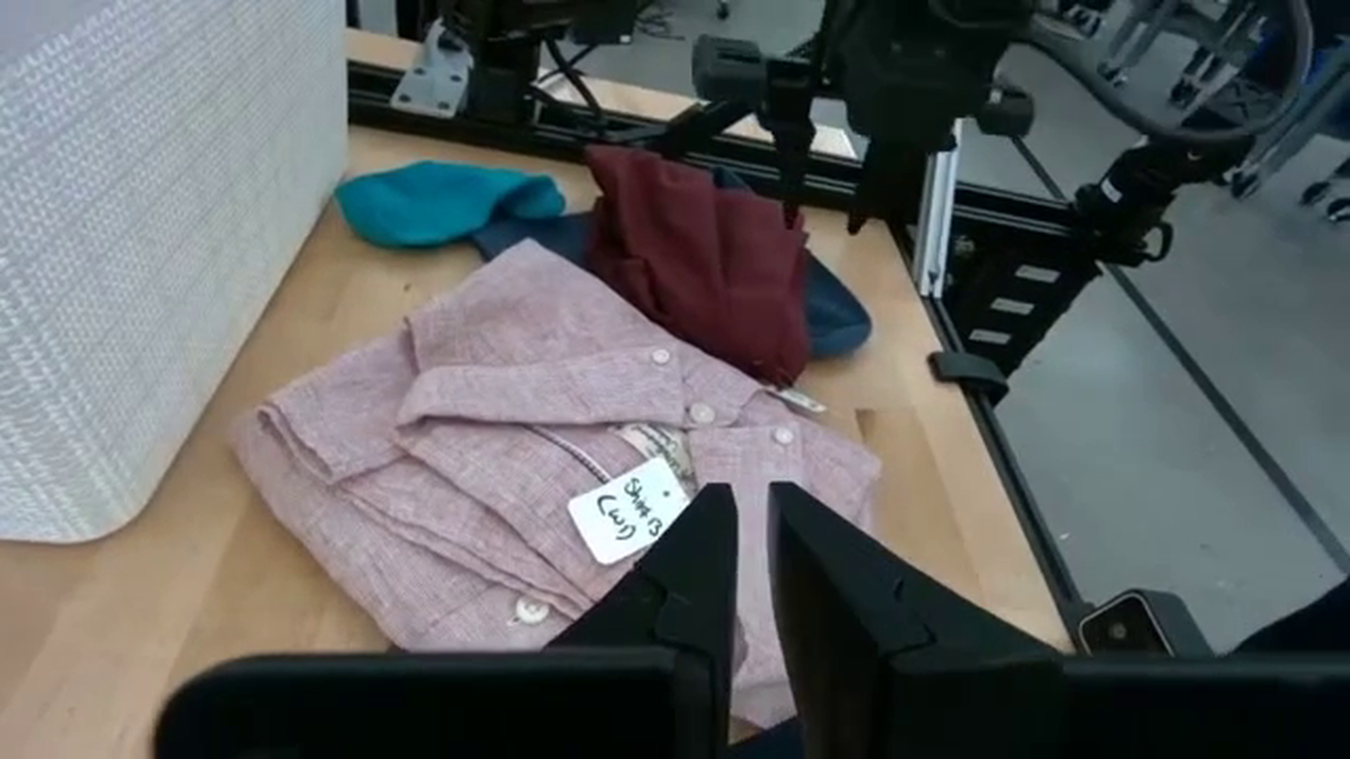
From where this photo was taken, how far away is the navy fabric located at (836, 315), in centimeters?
Relative to the camera, the navy fabric located at (836, 315) sits at a depth of 49.4 cm.
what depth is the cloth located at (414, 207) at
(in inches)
From the viewpoint of this photo, the cloth located at (414, 207) is 18.3 in away.
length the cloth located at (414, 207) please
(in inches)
The longest side of the cloth located at (414, 207) is approximately 5.4 in.
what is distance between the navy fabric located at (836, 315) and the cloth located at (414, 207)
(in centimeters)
The Euclidean distance from the navy fabric located at (836, 315) to the cloth located at (414, 207) measures 30.4 cm.
